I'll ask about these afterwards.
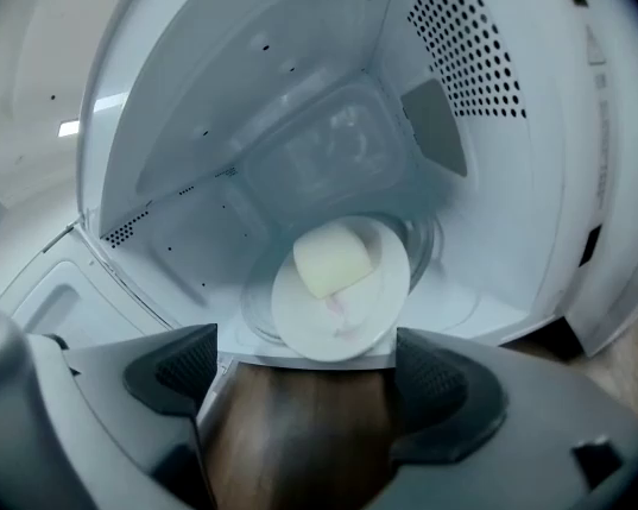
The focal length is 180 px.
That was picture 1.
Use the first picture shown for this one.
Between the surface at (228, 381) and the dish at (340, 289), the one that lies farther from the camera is the surface at (228, 381).
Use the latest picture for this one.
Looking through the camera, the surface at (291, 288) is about 17 centimeters away.
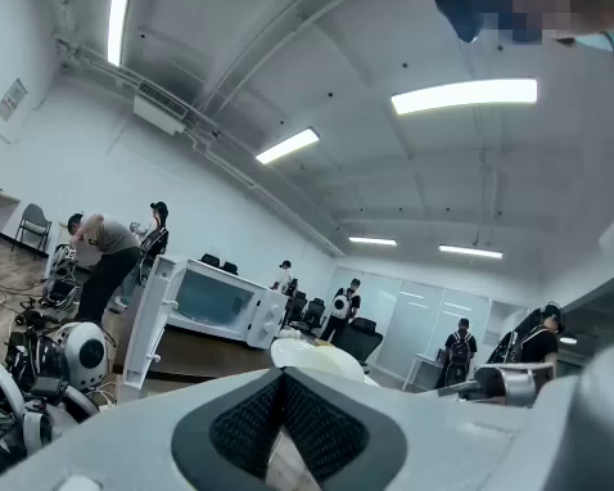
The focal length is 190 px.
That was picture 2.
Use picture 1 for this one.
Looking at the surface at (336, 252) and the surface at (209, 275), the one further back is the surface at (209, 275).
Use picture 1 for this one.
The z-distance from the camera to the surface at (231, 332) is 20 centimeters.
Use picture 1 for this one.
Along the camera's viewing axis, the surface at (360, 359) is 12 centimeters out.
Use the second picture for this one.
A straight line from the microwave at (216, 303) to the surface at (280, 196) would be 398 centimeters long.
